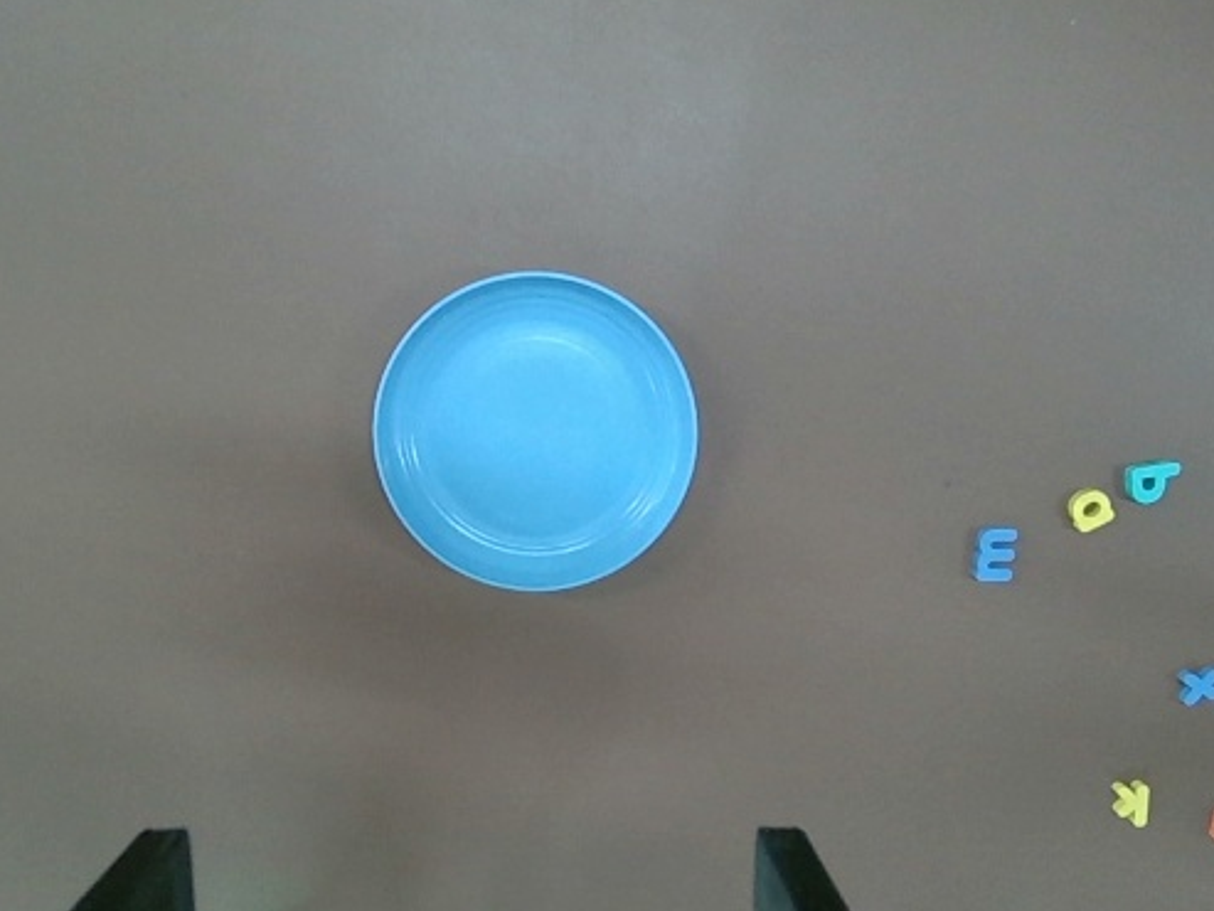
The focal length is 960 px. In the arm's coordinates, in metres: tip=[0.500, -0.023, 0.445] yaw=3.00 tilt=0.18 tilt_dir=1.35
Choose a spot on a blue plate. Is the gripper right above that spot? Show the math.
Blue plate: at (538, 422)
Spot straight below the gripper: (528, 399)
Error right in the picture ≈ 0.005 m
Error up in the picture ≈ -0.014 m
Picture right, in the arm's axes = (cos(yaw), sin(yaw)) = (cos(3.00), sin(3.00)) = (-0.990, 0.141)
Picture up, in the arm's axes = (-sin(yaw), cos(yaw)) = (-0.141, -0.990)
Move = error right × picture right + error up × picture up = 0.005 × (-0.990, 0.141) + (-0.014) × (-0.141, -0.990) = (-0.003, 0.015) m
Target = tip + move = (0.500, -0.023) + (-0.003, 0.015) = (0.497, -0.008) m
Length of the move = √((-0.003)² + 0.015²) = 0.015 m
Lined up (within 0.02 m)? 0.015 < 0.02, so yes
